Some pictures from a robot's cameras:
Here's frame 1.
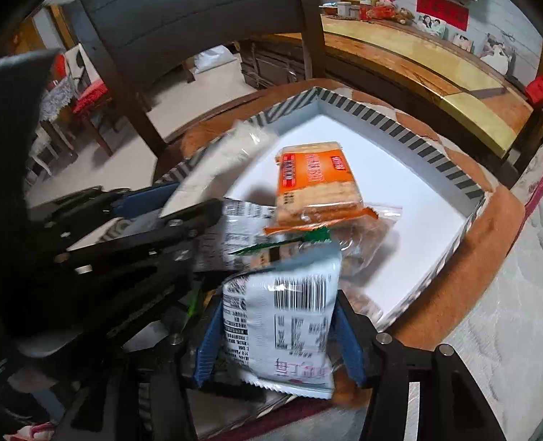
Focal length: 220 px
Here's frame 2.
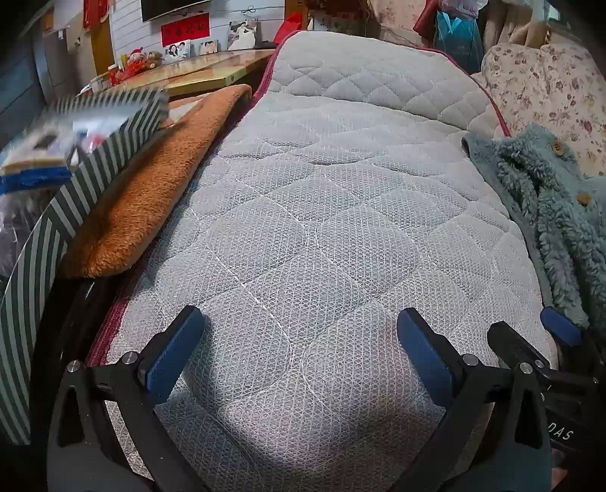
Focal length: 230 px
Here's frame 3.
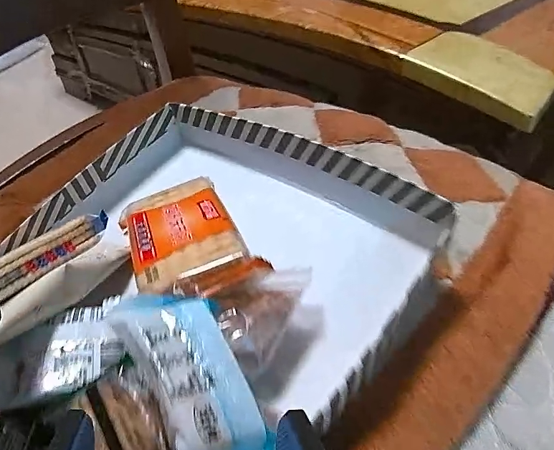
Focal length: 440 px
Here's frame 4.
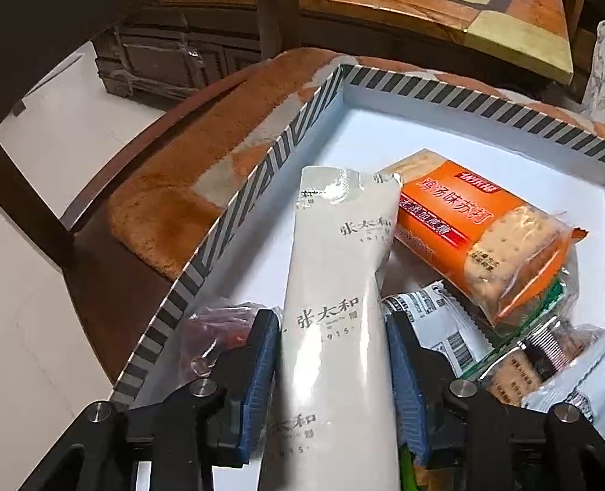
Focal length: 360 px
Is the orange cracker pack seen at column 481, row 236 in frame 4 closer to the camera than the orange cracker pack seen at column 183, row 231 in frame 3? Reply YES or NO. YES
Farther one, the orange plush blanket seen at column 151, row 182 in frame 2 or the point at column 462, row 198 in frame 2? the point at column 462, row 198 in frame 2
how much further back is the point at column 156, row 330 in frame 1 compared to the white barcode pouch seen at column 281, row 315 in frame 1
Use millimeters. 75 mm
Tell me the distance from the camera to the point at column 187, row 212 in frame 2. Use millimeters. 160 mm
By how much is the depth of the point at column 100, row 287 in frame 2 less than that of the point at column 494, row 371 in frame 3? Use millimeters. 102 mm
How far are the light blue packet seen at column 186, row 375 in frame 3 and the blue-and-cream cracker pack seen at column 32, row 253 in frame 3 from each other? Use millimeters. 109 mm
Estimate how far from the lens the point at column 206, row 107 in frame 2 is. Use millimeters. 238 mm
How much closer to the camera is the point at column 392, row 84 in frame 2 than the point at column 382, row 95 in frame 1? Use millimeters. 102 mm
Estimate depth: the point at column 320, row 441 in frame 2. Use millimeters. 73 mm
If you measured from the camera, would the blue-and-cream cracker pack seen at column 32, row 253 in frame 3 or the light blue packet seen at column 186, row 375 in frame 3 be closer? the light blue packet
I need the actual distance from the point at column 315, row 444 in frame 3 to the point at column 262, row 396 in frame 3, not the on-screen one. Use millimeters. 109 mm
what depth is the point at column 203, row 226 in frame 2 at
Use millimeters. 150 mm
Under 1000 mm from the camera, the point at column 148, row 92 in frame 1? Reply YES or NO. NO
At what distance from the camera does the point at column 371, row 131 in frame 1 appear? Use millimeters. 200 mm
